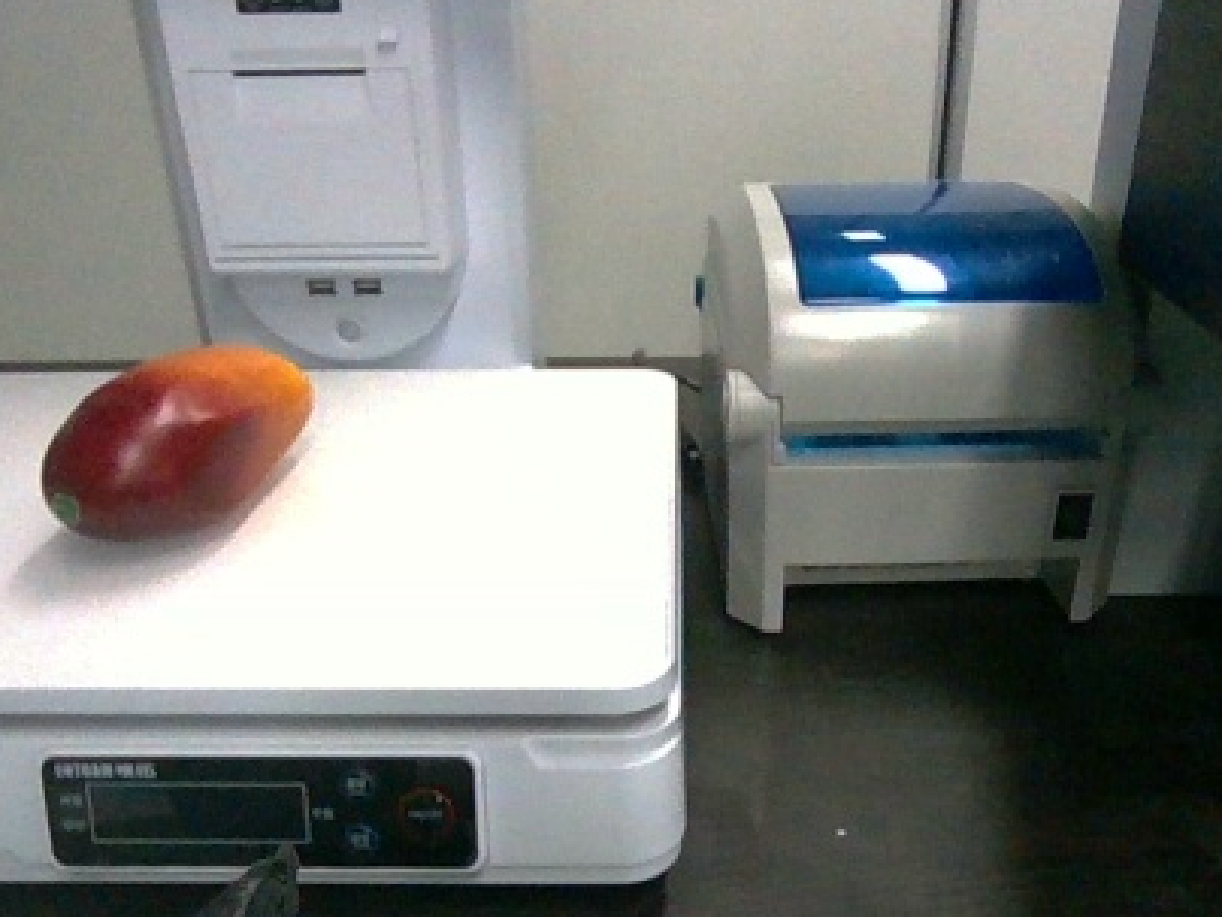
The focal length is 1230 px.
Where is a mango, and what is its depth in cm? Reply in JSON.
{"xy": [173, 446], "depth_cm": 41.4}
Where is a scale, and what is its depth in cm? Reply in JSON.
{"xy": [195, 742], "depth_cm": 36.3}
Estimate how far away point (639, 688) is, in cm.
36.2
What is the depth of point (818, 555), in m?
0.536
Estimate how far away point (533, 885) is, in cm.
41.1
